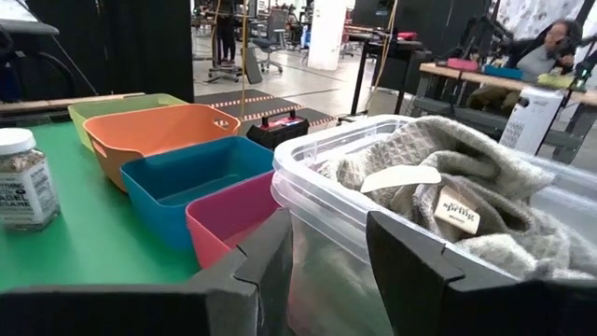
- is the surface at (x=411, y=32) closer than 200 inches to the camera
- Yes
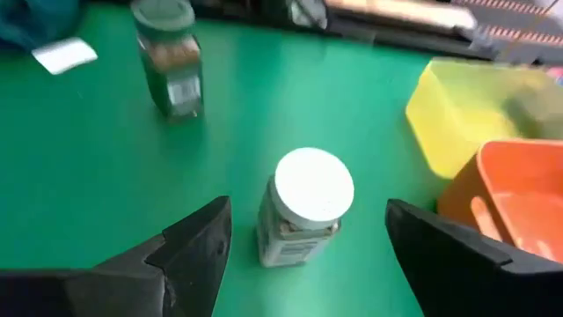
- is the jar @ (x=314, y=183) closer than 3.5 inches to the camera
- No
